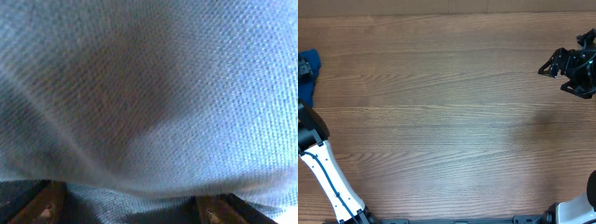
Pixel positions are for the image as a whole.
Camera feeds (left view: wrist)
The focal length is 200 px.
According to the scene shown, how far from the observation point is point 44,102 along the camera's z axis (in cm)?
6.0

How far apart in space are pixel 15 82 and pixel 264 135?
79 millimetres

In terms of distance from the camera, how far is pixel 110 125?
64 millimetres

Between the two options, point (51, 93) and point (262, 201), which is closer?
point (51, 93)

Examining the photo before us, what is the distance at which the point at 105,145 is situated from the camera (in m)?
0.066

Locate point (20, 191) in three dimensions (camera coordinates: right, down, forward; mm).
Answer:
(-52, 32, 77)

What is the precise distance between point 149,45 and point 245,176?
5.4cm

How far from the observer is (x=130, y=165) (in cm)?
6.9

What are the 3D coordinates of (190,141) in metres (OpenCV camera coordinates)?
(0.013, 0.010, 0.067)

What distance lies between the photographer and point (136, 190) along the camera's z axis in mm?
77

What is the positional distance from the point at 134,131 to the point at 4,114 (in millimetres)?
42

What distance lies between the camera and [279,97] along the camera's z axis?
2.56 inches

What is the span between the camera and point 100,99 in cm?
6.2

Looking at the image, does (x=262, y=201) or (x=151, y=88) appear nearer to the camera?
(x=151, y=88)

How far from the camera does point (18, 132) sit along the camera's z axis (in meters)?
0.064

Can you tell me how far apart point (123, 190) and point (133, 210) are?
1.9 centimetres
